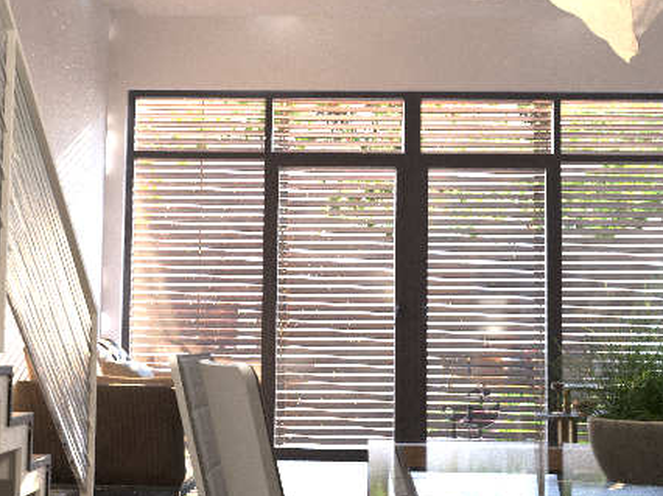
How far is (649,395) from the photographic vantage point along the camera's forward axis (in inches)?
93.6

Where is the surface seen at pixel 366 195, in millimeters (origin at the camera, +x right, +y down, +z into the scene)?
(277, -423, 10965)

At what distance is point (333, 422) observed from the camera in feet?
35.6

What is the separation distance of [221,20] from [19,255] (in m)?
6.78

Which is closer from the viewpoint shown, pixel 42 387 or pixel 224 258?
pixel 42 387

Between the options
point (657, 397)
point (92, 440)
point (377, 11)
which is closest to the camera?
point (657, 397)

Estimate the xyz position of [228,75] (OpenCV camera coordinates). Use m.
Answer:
(-0.82, -1.37, 10.87)

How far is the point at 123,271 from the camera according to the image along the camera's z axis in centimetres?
1090

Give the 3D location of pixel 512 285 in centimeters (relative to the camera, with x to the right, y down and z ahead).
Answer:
(142, 29, 1089)

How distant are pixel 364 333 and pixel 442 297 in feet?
2.21

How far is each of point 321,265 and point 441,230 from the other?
0.99m

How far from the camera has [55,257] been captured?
4890mm

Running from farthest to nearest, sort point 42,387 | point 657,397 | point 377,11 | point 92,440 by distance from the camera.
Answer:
point 377,11 → point 92,440 → point 42,387 → point 657,397

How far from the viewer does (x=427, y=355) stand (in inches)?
425

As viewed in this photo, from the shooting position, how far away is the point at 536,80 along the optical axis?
10818 mm

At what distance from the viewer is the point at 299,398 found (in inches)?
428

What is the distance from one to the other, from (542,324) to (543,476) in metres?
8.50

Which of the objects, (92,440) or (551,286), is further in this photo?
(551,286)

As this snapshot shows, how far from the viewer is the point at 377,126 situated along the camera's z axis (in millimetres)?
10998

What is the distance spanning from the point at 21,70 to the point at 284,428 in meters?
6.82

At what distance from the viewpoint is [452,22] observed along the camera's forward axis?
1086 centimetres

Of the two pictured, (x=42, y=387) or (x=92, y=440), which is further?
(x=92, y=440)

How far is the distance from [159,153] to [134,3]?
1.30m
